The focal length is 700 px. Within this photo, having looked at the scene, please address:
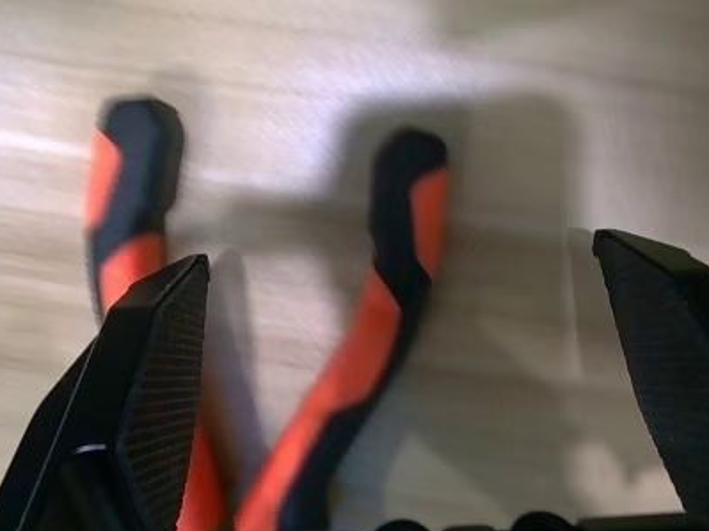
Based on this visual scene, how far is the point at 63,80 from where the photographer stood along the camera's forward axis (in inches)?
6.18

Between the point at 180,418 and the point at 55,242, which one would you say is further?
the point at 55,242

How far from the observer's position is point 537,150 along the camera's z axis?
15.4cm

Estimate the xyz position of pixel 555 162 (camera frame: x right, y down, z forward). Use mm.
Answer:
(45, -23, 154)

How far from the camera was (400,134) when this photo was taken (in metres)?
0.15

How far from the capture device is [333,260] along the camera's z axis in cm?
15.5

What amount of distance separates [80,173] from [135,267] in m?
0.03

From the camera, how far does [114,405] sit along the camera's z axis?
0.09 m

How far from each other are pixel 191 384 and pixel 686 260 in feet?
0.27

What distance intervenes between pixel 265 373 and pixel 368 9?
0.276 ft

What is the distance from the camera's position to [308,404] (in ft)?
0.50

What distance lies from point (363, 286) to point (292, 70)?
5.1 centimetres

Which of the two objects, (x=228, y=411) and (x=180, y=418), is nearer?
(x=180, y=418)

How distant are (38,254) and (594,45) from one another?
0.13m

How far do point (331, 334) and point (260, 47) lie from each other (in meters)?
0.07

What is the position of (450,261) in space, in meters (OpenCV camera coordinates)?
(0.021, -0.001, 0.155)

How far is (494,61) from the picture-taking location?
0.499 feet

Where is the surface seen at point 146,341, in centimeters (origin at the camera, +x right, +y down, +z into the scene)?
(-2.8, 1.0, 9.7)

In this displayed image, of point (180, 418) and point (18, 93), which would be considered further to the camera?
point (18, 93)

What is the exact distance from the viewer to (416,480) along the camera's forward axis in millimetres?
161

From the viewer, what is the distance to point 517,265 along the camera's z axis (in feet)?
0.51
